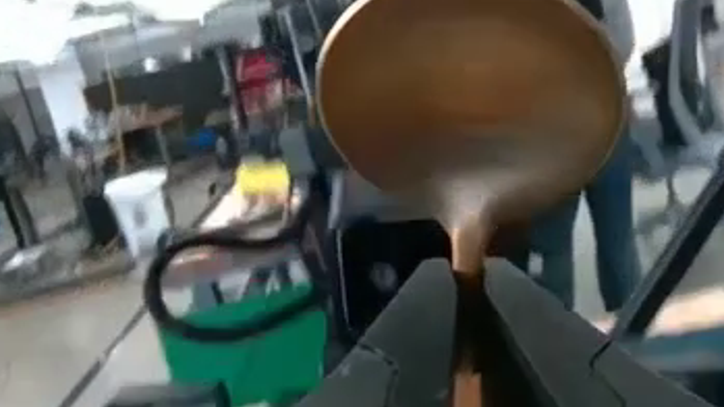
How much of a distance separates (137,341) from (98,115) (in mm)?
2167

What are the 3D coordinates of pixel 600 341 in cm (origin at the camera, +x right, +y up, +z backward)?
(2.7, -1.6, -7.5)

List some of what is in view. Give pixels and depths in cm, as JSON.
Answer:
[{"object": "gold spoon", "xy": [471, 90], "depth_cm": 9.9}]

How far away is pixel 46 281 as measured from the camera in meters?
5.299

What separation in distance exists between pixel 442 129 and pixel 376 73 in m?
0.013

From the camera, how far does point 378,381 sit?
6.7 centimetres

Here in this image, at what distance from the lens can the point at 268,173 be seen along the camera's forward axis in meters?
2.349

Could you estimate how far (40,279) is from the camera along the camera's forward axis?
5305 mm

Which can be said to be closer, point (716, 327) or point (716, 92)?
point (716, 327)

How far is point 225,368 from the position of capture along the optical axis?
4.827 ft

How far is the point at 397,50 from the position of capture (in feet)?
0.327

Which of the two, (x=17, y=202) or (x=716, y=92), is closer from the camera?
(x=716, y=92)

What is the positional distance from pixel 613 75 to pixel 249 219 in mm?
1794

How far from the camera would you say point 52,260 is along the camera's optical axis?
5343 mm

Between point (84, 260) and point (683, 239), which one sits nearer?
point (683, 239)

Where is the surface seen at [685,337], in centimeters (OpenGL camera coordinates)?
(25.9, -10.7, -52.6)

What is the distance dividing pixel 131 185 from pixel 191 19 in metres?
1.338

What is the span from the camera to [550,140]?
0.097 meters
